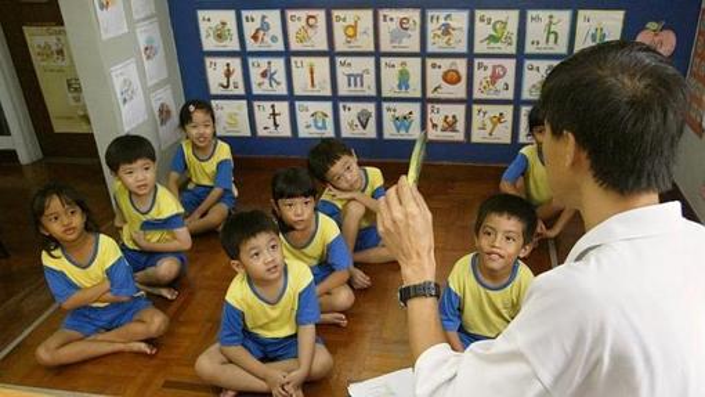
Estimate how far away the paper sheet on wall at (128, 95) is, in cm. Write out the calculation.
Opposite edges: (121, 62), (136, 127)
Physical span ≈ 32.9 cm
Span in the image = √((136 − 121)² + (127 − 62)²) = 67 px
Focal length ≈ 580 px
Depth = focal length × physical span ÷ span in the image = 580 × 32.9 ÷ 67 = 284.8 cm
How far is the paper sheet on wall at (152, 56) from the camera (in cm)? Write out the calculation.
Opposite edges: (145, 21), (159, 82)
Physical span ≈ 33.1 cm
Span in the image = √((159 − 145)² + (82 − 21)²) = 63 px
Depth = focal length × physical span ÷ span in the image = 580 × 33.1 ÷ 63 = 304.7 cm
